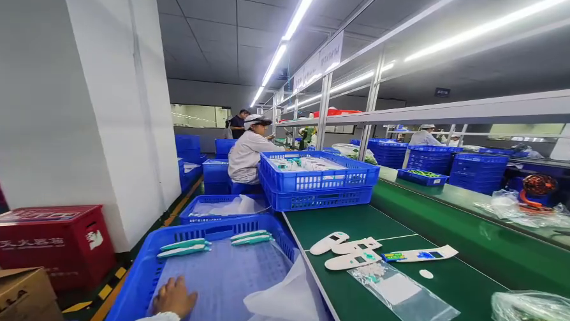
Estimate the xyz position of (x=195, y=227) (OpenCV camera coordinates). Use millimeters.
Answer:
(-250, 250, 552)

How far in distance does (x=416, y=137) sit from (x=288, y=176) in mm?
1618

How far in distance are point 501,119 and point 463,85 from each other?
0.48 meters

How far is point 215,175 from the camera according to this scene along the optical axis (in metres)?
1.25

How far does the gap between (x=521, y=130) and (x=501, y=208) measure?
1.34 metres

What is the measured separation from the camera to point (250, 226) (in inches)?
24.77

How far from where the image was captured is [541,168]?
1.17 m

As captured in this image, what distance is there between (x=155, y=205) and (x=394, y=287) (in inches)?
38.49

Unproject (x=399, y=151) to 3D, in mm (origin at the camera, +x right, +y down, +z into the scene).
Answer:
(1136, -119, 1908)

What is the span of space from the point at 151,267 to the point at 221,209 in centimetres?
52.0

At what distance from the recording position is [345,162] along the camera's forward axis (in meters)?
0.84

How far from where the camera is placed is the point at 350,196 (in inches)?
25.56

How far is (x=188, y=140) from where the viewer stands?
4.765 feet

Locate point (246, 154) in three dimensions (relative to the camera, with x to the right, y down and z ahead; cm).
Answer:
(-21.9, -4.3, 113.3)

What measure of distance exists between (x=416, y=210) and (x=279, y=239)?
0.51m

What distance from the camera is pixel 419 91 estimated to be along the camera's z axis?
5.964 ft

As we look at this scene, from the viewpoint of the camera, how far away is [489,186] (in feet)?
4.09

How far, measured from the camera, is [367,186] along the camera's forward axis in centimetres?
65.3
